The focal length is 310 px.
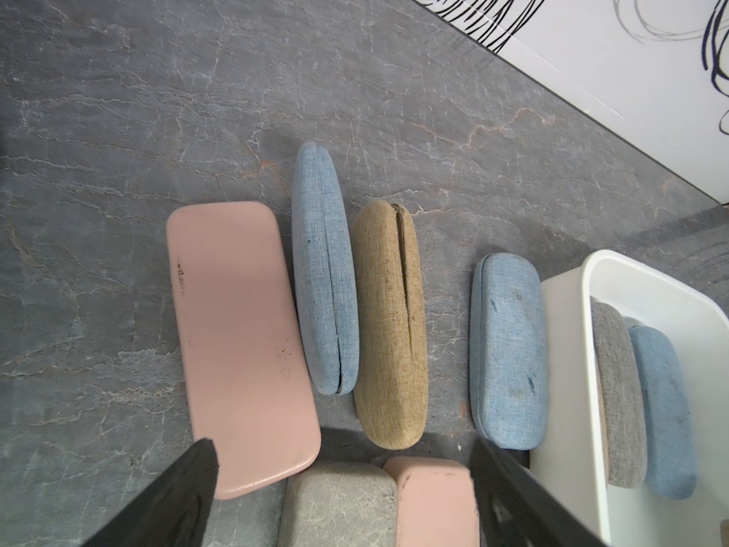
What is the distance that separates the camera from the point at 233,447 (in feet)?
0.540

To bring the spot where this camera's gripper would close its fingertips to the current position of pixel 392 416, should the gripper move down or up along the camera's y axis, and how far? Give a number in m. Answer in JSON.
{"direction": "down", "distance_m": 0.030}

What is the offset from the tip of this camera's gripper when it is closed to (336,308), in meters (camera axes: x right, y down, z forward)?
(-0.011, -0.032, 0.086)

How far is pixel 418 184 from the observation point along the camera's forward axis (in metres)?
0.315

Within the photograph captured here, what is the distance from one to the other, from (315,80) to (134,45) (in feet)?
0.480

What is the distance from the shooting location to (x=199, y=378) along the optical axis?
0.166 metres

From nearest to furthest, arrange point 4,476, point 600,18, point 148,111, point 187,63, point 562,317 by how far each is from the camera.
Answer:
point 4,476, point 148,111, point 187,63, point 562,317, point 600,18

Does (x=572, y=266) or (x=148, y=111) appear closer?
(x=148, y=111)

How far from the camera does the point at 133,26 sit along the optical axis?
0.230m

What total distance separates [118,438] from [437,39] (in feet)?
1.583

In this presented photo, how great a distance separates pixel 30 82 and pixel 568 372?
441 millimetres

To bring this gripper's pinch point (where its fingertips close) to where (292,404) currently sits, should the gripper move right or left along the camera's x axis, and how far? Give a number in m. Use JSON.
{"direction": "left", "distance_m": 0.038}

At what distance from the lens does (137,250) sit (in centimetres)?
19.4

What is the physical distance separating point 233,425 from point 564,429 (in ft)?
0.824

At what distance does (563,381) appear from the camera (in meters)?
0.265

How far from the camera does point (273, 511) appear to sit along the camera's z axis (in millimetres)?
191

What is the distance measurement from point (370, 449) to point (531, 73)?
0.547 metres

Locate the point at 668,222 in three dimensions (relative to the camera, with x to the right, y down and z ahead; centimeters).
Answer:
(48.4, -7.6, 52.3)

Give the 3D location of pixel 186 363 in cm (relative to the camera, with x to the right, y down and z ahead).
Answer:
(-10.1, 4.8, 16.6)

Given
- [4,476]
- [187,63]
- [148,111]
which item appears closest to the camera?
[4,476]

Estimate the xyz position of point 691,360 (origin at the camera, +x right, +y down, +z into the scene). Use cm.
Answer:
(37.3, 9.3, 37.4)

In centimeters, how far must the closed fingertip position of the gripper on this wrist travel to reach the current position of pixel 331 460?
14.1

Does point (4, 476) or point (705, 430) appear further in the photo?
point (705, 430)

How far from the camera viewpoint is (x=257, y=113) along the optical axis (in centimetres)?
25.7

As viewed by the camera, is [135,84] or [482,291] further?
[482,291]

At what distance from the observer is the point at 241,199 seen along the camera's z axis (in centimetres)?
23.2

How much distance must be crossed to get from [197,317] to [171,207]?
0.282 feet
